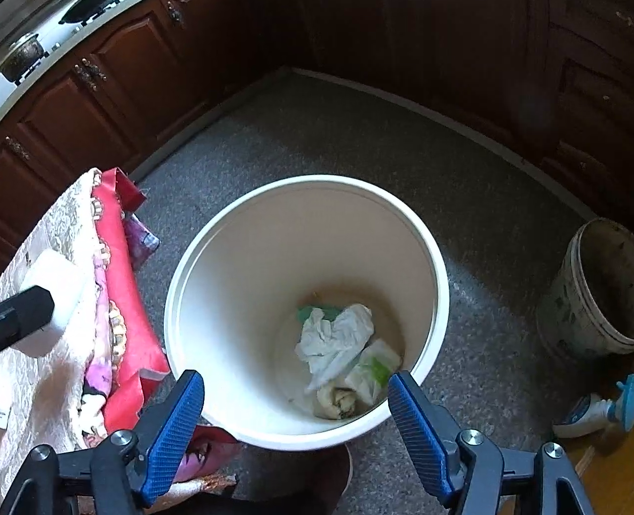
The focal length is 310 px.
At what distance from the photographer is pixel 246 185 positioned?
41.78 inches

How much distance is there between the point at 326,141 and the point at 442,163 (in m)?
0.422

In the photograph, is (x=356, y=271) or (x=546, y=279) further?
(x=546, y=279)

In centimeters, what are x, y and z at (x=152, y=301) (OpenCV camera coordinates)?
(-53.8, 13.3, 89.5)

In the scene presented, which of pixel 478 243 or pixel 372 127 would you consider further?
pixel 372 127

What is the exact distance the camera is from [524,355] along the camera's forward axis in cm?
57.2

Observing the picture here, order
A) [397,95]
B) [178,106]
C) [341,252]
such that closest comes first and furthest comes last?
[341,252] < [397,95] < [178,106]

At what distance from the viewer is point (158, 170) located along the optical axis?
50.93 inches

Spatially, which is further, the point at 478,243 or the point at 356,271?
the point at 478,243

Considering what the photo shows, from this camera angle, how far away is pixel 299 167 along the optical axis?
1.043 metres

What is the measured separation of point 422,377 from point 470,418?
0.486 meters

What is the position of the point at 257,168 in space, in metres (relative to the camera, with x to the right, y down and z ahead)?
(-0.214, -0.333, 1.095)

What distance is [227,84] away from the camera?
130.2cm

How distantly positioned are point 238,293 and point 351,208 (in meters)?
0.182

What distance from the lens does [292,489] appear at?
527mm

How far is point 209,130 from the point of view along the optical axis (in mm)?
1354

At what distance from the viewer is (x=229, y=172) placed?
1130mm

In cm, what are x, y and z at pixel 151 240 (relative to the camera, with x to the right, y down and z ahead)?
(-33.4, -4.2, 55.9)

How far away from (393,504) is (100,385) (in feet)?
2.050

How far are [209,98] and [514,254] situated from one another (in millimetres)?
1411

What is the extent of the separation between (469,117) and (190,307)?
1007 mm

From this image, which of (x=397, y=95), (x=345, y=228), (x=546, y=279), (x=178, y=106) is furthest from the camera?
(x=178, y=106)

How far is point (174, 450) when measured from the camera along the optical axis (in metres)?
0.073
